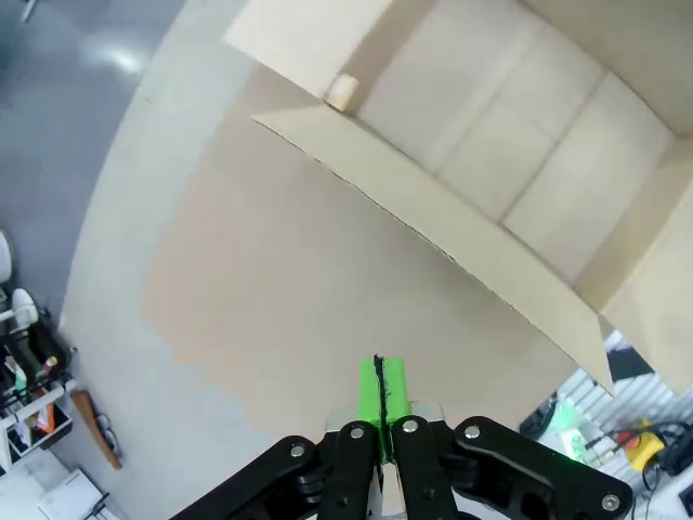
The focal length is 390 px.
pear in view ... No
point (325,367) distance from lens ... 55 cm
